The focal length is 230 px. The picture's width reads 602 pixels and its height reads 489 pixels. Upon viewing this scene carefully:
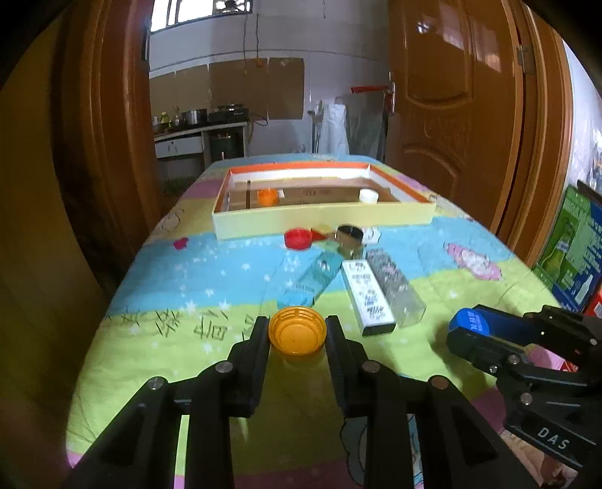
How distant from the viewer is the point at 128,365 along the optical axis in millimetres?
118

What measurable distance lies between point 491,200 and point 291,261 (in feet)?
2.139

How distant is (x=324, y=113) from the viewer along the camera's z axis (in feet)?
4.367

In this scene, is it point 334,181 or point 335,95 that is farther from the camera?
point 335,95

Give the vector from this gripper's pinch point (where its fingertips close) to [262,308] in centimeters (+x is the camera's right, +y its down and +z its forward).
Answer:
(-2.7, 0.0, 4.2)

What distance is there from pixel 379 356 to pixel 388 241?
152 millimetres

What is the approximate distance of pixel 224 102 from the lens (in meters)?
1.671

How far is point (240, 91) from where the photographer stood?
163.2 centimetres

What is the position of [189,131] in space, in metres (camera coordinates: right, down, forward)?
(-0.797, -0.963, 1.349)

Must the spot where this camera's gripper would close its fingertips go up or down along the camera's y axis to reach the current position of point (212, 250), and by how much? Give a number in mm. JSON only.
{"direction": "up", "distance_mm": 48}

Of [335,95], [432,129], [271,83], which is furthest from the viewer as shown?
[335,95]

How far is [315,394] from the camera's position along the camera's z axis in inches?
4.70

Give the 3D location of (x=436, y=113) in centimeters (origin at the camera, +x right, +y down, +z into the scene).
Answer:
(53.4, -57.8, 63.3)

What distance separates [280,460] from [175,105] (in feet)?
8.066

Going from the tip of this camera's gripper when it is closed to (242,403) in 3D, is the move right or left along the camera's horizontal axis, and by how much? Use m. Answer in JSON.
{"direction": "left", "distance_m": 0.018}

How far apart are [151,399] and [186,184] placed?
2056 millimetres

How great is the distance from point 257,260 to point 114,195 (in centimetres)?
19.2

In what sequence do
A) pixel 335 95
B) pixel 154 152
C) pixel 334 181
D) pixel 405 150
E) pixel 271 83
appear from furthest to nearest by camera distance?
pixel 335 95 → pixel 271 83 → pixel 405 150 → pixel 334 181 → pixel 154 152

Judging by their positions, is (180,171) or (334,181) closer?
(334,181)

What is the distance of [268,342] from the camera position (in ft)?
0.344

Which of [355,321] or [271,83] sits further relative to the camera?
[271,83]

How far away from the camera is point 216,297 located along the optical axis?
0.589ft

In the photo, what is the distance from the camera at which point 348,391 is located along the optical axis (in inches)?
2.79

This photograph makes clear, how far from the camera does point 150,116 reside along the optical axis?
23.8 cm

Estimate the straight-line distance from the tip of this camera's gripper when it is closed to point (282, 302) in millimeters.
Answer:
40

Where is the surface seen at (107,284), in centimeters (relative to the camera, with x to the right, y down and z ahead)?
(-20.6, 2.4, 18.7)

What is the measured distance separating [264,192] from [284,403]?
0.276 metres
